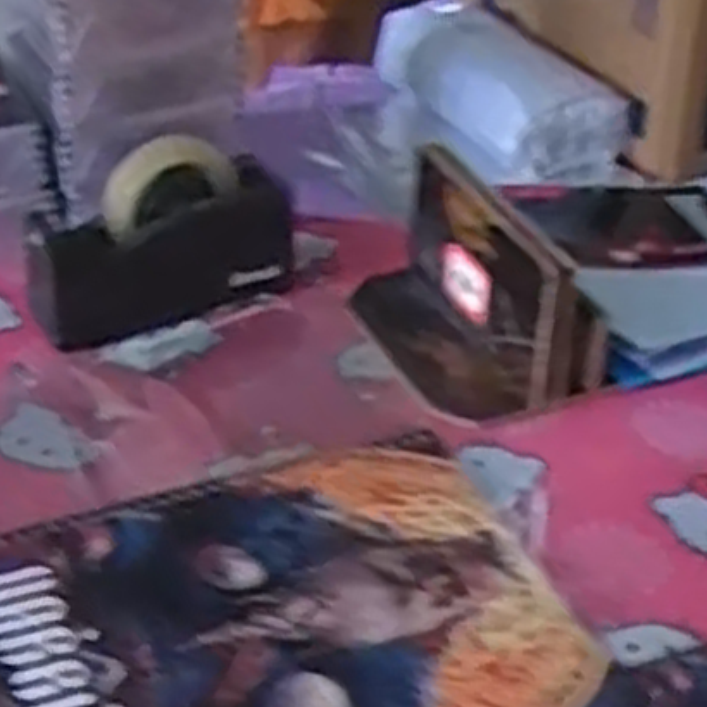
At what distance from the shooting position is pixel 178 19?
1108 mm

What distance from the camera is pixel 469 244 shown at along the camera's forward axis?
3.351 ft

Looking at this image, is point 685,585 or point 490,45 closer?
point 685,585

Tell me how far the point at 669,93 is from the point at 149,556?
91.1cm

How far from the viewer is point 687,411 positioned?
98.5cm

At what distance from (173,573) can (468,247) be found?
0.612 m

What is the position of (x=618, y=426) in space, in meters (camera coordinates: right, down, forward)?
(0.183, 0.052, 0.964)

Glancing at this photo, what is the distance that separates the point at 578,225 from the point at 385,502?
86.6 centimetres

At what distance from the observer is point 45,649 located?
418mm

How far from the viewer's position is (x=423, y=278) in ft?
3.558

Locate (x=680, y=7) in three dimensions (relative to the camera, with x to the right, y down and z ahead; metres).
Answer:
(0.275, -0.293, 1.193)

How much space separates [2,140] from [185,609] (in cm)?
75.0

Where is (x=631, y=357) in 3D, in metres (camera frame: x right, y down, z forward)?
(0.199, 0.004, 0.999)

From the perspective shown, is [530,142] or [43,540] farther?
[530,142]

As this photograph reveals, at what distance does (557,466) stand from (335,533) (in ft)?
1.561

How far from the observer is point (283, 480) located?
485mm

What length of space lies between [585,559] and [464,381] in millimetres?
219

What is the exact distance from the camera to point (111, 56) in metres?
1.090

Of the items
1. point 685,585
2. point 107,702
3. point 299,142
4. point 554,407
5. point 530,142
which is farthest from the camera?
point 299,142

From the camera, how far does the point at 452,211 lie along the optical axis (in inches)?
40.72

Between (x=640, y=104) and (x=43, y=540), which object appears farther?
(x=640, y=104)

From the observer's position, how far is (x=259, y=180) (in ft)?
3.565

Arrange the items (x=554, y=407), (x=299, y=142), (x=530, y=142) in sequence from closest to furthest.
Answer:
1. (x=554, y=407)
2. (x=530, y=142)
3. (x=299, y=142)
